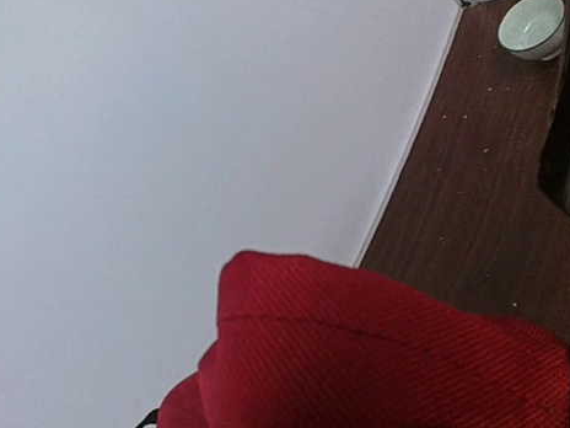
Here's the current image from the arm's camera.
The distance between the lens and the spot at [281, 80] is 59.6 centimetres.
The distance between the lens and the spot at [410, 85] is 68.6 centimetres.
The distance between the lens and the spot at [248, 266] is 7.8 centimetres.
The distance between the lens and the spot at [215, 273] is 59.1 centimetres.
The distance between the lens and the spot at [96, 203] is 51.7 centimetres.
The distance between the lens and the spot at [539, 196] is 41.5 centimetres.
